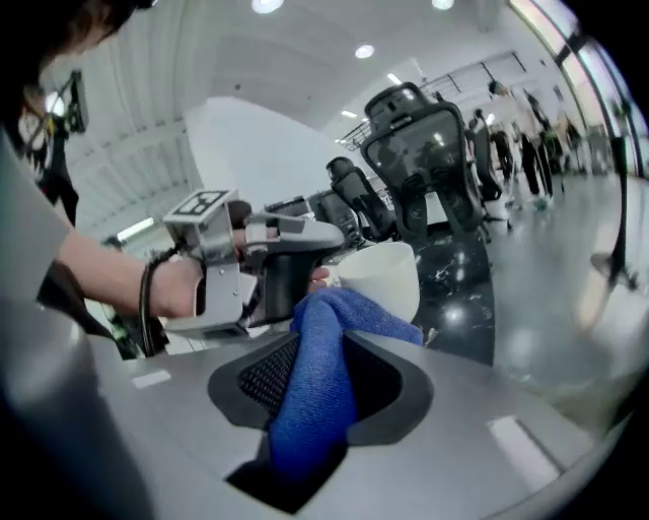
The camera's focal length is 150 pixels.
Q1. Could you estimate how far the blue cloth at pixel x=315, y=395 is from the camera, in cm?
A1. 6.9

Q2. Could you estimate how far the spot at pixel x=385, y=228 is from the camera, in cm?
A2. 126.2

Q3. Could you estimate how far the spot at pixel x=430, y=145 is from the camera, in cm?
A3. 51.2

